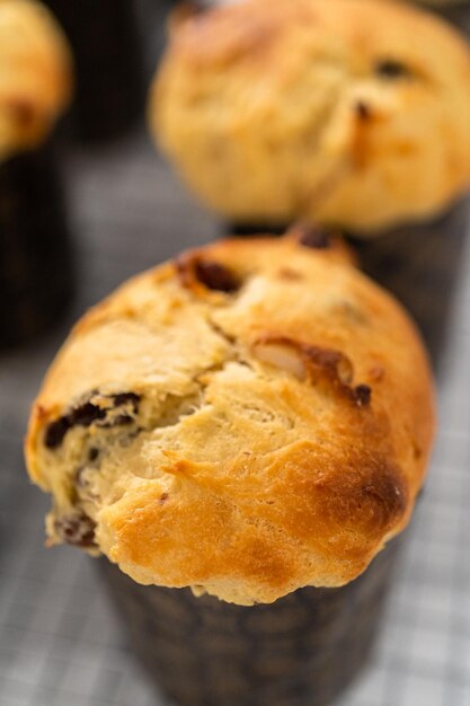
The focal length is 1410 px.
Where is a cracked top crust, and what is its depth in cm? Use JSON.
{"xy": [236, 422], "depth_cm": 25.5}
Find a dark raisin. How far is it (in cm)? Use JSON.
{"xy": [89, 417], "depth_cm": 26.1}
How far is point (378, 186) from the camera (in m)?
0.332
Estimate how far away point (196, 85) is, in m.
0.350
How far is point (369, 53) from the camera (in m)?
0.341
